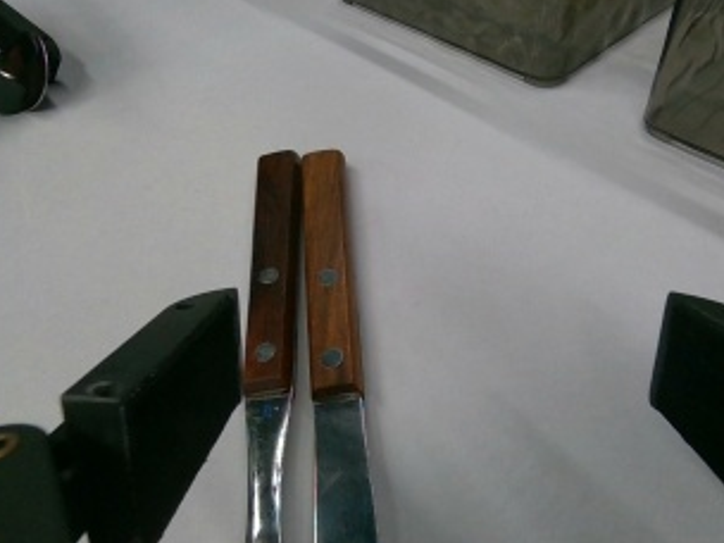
Of the two, the point at [384, 129] and the point at [472, 484], the one nearest the camera is the point at [472, 484].
The depth of the point at [496, 501] is 5 in.
Along the camera's viewing axis, the point at [363, 344] is 6 in out.
The point at [363, 344] lies at a distance from the point at [472, 484] of about 2 in.
